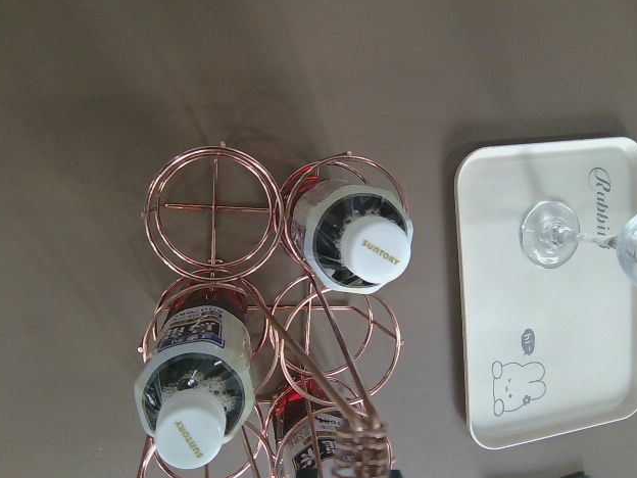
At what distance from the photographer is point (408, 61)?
442mm

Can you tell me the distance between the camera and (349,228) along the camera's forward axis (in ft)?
0.738

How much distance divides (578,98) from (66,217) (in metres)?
0.496

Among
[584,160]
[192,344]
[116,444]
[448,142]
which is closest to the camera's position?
[192,344]

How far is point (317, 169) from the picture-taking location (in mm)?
427

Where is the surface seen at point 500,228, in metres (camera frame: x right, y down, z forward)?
(0.182, -0.011, 0.477)

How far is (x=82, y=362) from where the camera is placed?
15.73 inches

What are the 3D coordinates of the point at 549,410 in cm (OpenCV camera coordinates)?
(25.0, 18.5, 51.1)

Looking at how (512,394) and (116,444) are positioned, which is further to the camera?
(512,394)

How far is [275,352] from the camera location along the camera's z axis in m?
0.434

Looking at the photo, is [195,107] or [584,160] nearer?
[195,107]

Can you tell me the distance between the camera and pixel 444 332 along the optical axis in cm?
47.5

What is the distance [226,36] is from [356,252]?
0.273 metres

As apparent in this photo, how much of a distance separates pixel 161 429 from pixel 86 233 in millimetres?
238

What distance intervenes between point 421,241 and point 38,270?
1.107 feet

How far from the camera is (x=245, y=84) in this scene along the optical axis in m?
0.410

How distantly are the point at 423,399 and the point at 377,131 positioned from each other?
26.9 cm

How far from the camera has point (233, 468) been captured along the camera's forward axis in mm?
439

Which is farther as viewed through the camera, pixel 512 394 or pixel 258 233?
pixel 512 394

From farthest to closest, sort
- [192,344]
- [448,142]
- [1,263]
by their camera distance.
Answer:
[448,142] → [1,263] → [192,344]

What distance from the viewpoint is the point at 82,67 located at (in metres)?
0.380

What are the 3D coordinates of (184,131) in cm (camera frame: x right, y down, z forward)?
(-11.4, -9.1, 40.2)

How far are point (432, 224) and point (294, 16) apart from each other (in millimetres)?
227
